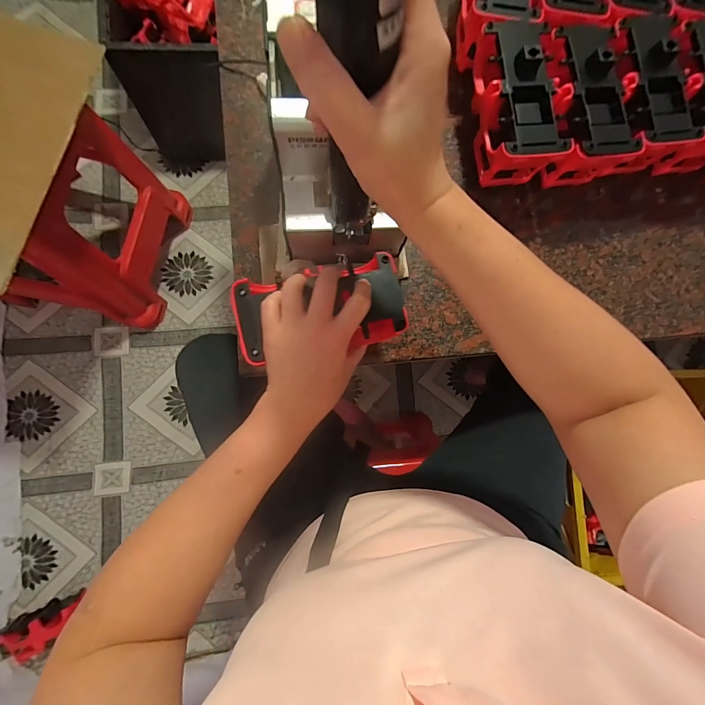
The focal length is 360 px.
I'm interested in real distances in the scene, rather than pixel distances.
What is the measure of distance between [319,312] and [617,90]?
419 mm

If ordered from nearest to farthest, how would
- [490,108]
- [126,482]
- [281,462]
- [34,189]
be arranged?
[281,462], [490,108], [34,189], [126,482]

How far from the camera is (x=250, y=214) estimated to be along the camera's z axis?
17.36 inches

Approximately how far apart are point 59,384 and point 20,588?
53.4cm

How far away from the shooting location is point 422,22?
0.545 ft

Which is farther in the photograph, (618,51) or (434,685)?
(618,51)

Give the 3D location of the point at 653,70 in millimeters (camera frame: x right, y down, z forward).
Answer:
(344, -322, 404)

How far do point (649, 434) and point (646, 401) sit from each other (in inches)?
0.92

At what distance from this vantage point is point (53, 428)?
3.434 ft

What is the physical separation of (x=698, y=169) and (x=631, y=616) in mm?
594

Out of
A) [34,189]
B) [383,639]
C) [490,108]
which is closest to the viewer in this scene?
[383,639]

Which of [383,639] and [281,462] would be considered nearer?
[383,639]

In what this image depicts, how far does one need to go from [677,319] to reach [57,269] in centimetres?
114.0

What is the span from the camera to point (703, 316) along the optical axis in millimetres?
456

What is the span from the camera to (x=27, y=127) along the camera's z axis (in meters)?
0.598

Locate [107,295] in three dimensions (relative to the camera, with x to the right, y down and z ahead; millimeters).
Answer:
(-606, -140, 926)

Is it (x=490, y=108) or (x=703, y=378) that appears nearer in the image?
(x=490, y=108)

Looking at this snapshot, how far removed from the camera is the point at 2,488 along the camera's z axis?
1.001 metres

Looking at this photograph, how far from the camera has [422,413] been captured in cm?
109.1

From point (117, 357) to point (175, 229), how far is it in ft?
1.356

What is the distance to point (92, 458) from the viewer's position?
40.76 inches

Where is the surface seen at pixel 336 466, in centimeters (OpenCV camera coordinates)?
(-2.2, 16.3, 51.1)

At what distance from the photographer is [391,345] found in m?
0.421
